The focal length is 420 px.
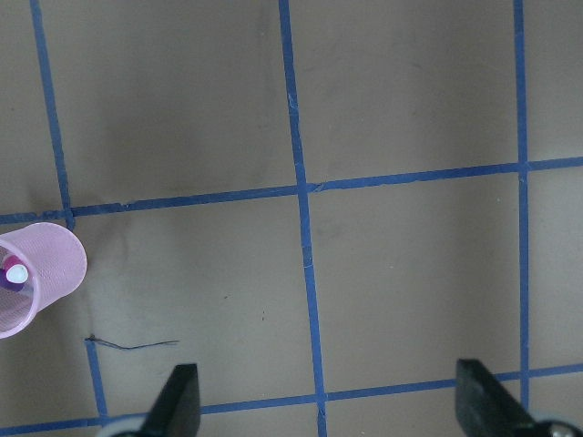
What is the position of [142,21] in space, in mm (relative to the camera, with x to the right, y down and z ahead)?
(-150, -196, 419)

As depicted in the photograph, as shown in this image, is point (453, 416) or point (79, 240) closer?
point (79, 240)

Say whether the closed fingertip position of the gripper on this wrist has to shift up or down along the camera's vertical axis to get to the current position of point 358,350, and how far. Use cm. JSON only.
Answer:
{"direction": "down", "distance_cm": 9.1}

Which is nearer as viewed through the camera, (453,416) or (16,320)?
(16,320)

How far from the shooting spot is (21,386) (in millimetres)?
471

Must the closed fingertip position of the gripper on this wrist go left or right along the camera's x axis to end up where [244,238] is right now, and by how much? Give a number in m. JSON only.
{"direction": "left", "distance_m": 0.064}

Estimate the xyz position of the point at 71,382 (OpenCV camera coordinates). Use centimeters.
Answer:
(-24.8, 18.4, 47.2)

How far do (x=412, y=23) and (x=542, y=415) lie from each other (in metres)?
0.47

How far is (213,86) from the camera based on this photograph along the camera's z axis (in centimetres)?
43.1

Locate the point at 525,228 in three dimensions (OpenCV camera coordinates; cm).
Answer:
(25.4, 1.1, 46.4)

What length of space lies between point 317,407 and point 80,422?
0.27 meters

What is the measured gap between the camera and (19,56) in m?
0.42

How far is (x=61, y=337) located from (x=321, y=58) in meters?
0.41

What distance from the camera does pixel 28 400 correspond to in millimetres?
474

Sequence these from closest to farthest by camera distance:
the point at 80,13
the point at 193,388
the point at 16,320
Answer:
1. the point at 193,388
2. the point at 16,320
3. the point at 80,13

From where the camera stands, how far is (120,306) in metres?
0.46

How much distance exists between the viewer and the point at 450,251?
0.47 m

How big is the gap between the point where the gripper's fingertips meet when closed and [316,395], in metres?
0.36

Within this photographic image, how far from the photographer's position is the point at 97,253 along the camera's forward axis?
0.45 m

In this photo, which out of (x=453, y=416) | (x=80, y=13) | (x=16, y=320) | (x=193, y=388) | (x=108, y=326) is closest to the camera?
(x=193, y=388)

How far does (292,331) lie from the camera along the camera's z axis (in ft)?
1.55

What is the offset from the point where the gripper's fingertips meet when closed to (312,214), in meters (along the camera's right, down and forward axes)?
(0.009, -0.062, 0.294)

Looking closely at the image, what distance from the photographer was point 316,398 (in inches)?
19.12

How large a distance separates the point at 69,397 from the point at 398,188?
0.43m

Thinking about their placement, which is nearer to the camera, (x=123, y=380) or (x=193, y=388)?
(x=193, y=388)

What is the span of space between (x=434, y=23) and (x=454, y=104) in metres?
0.08

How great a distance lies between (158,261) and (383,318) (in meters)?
0.26
